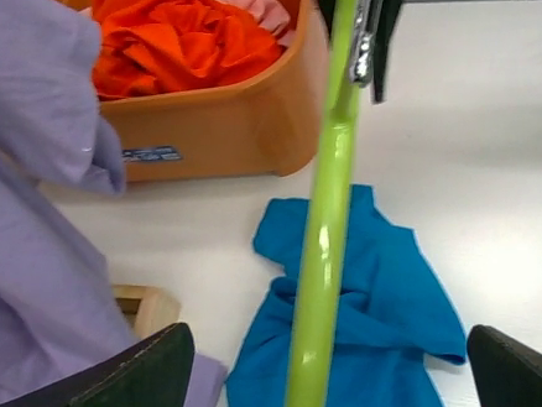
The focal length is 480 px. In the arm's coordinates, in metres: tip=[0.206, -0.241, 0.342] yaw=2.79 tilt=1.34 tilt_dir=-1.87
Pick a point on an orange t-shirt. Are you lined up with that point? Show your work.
Orange t-shirt: pixel (172, 38)
Where the gripper would land if lowered vertically: (334, 340)
Gap right in the picture ≈ -0.194 m
Gap up in the picture ≈ 0.361 m
Picture right, in the arm's axes = (cos(yaw), sin(yaw)) = (cos(2.79), sin(2.79)) = (-0.939, 0.344)
Picture up, in the arm's axes = (-sin(yaw), cos(yaw)) = (-0.344, -0.939)
Move = gap right × picture right + gap up × picture up = -0.194 × (-0.939, 0.344) + 0.361 × (-0.344, -0.939) = (0.058, -0.406) m
Target = tip + move = (0.206, -0.241) + (0.058, -0.406) = (0.264, -0.647) m
Length of the move = √(0.058² + (-0.406)²) = 0.410 m
Lined up (within 0.02 m)? 0.410 ≥ 0.02, so no
